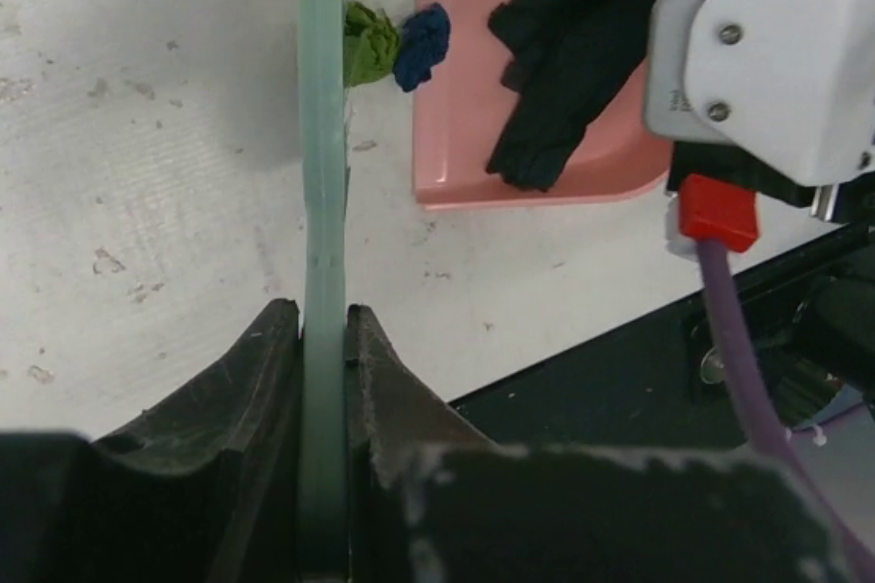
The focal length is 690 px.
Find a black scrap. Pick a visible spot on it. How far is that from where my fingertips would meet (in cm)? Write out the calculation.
Where the fingertips would meet: at (324, 315), depth ≈ 14.9 cm
Black scrap: at (559, 71), depth ≈ 30.4 cm
Ahead = object depth - fingertip depth = 30.4 - 14.9 = 15.5 cm
Right of the fingertips ≈ 9.9 cm
Down from the fingertips ≈ -9.1 cm
Distance = √(ahead² + right² + down²) = √(15.5² + 9.9² + (-9.1)²) = 20.5 cm
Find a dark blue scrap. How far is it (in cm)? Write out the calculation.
Location: (422, 43)
Edge pixels: (413, 90), (433, 4)
Size in pixels = √((433 - 413)² + (90 - 4)²) = 88 px
Physical size ≈ 3.6 cm
Distance from the camera = focal length · physical size / size in pixels = 690 · 3.6 / 88 = 28.2 cm
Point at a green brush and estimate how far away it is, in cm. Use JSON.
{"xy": [321, 135], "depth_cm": 12.3}
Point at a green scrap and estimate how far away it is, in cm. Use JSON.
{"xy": [367, 40], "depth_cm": 27.4}
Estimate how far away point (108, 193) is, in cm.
27.9
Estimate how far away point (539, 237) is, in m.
0.355
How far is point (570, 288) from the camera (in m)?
0.374
